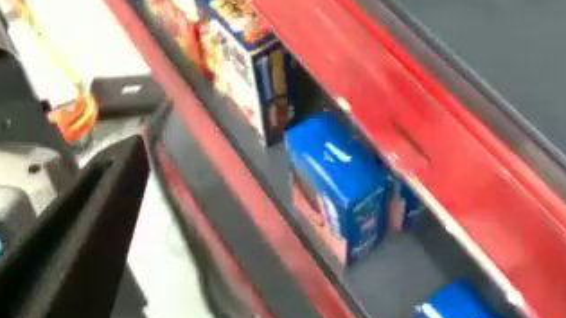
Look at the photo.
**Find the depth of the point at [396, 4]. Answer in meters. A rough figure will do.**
0.23 m

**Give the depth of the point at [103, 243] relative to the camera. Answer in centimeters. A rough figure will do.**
10 cm

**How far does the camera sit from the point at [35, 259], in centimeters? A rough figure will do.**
9 cm

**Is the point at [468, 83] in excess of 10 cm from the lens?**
Yes

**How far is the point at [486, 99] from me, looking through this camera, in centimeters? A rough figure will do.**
21 cm

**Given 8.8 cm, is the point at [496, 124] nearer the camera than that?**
No

